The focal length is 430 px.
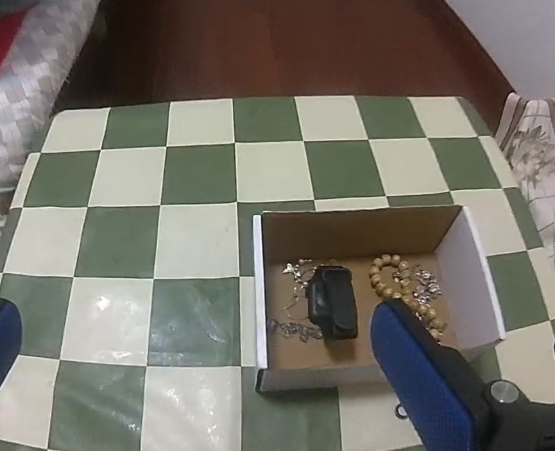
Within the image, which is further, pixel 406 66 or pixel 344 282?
pixel 406 66

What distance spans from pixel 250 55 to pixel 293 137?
943 mm

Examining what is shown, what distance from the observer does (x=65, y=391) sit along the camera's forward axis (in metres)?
0.30

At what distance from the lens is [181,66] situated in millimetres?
1256

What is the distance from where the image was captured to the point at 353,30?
142.3 centimetres

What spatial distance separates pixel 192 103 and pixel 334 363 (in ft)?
1.11

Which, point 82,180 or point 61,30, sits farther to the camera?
point 61,30

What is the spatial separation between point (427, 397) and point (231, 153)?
15.39 inches

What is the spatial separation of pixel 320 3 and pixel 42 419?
5.447 feet

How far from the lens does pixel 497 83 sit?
1.23 meters

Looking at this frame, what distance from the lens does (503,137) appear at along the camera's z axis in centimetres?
79.5

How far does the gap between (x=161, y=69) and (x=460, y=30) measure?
3.659 ft

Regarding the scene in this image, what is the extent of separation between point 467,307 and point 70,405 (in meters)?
0.33

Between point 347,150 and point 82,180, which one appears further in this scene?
point 347,150

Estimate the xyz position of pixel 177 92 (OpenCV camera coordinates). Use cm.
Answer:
(-28.8, -38.9, 117.8)

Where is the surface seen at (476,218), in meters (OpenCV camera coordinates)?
(0.215, -0.002, 0.423)

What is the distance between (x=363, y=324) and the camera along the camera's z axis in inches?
13.94

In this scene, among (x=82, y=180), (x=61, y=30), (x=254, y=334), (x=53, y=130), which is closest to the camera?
(x=254, y=334)

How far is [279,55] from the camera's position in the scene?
4.288ft

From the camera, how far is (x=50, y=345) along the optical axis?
1.046 feet

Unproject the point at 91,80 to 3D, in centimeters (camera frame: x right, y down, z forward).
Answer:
(-58.1, -45.6, 119.6)

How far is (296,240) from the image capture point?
0.36 m

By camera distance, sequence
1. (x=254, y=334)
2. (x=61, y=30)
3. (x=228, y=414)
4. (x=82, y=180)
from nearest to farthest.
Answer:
(x=228, y=414), (x=254, y=334), (x=82, y=180), (x=61, y=30)
